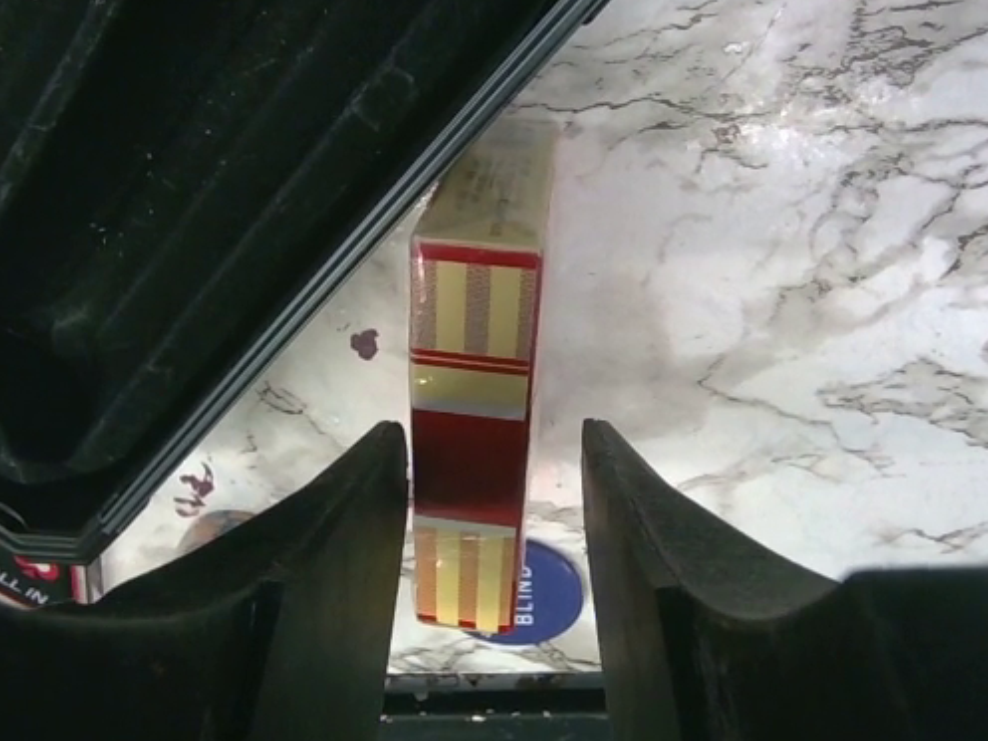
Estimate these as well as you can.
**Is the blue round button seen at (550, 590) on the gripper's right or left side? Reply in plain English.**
My answer: right.

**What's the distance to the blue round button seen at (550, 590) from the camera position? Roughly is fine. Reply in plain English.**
I'd estimate 25 cm.

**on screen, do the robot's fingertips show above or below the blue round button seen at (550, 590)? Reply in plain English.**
In the photo, the robot's fingertips are above the blue round button seen at (550, 590).

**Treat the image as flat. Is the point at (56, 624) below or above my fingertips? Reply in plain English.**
The point at (56, 624) appears below the fingertips in the image.

